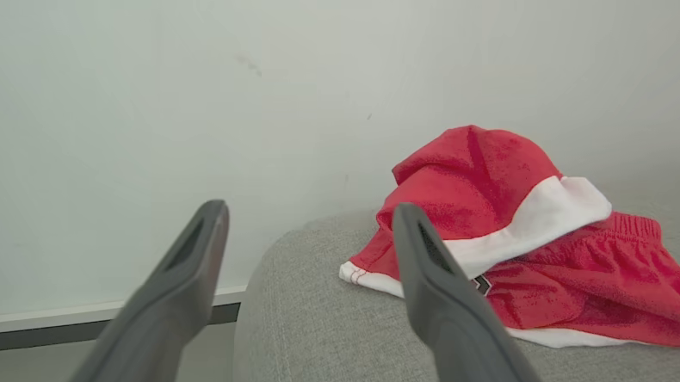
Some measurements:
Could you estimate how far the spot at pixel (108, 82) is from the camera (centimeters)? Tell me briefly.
Roughly 49.4 centimeters.
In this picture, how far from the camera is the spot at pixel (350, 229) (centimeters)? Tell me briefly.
36.7 centimeters, roughly.
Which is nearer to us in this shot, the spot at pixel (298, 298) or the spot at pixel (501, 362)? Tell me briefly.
The closer one is the spot at pixel (501, 362).
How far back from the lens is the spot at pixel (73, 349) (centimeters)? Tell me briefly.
It's about 63.9 centimeters away.
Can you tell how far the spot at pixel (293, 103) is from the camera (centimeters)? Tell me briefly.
Depth: 56.1 centimeters.
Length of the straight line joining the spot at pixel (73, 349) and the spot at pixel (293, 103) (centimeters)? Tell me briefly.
The distance is about 52.5 centimeters.
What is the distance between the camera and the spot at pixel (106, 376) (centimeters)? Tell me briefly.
Depth: 6.0 centimeters.
